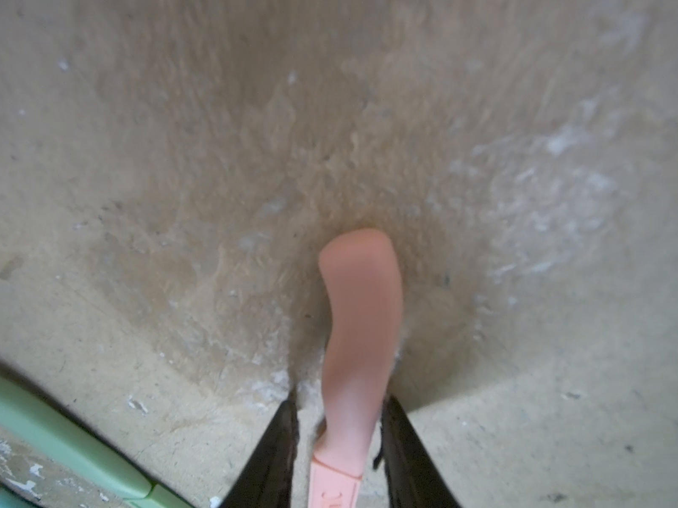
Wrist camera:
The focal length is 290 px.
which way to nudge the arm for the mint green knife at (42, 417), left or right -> left
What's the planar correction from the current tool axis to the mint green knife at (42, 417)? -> left: 0.123 m; down: 0.023 m
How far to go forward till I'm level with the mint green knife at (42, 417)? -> 0.014 m
